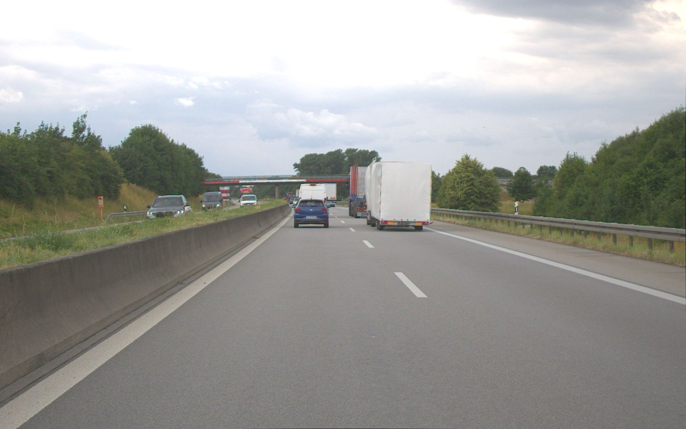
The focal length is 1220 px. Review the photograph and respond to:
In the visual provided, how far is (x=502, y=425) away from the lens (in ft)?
26.6

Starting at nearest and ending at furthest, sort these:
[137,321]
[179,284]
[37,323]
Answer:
[37,323] → [137,321] → [179,284]

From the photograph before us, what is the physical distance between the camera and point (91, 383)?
9.78 meters

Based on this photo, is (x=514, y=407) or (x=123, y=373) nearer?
(x=514, y=407)

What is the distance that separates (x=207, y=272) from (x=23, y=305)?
12.9 meters

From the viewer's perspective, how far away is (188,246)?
2268 centimetres

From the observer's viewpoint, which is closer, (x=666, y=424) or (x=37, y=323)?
(x=666, y=424)

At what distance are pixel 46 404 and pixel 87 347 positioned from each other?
10.5ft

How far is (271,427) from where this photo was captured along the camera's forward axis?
7.95 m

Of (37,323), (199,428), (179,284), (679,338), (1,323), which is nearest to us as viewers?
(199,428)

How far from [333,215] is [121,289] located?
43.0 m

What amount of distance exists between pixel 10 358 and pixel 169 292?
859 cm

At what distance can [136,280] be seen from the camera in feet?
54.3

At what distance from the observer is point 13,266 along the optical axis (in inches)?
457

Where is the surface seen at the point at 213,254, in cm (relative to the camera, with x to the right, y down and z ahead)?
(-271, 94, 2617)

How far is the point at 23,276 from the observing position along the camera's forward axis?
1078 centimetres

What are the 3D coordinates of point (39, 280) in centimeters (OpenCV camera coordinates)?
(-280, 65, 1140)

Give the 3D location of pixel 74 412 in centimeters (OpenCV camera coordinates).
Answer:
(-184, 139, 847)

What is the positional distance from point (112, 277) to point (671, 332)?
660cm

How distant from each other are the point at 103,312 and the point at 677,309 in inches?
303

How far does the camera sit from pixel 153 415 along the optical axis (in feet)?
27.6

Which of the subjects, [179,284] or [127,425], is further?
[179,284]

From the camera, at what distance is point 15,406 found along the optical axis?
8.68 metres
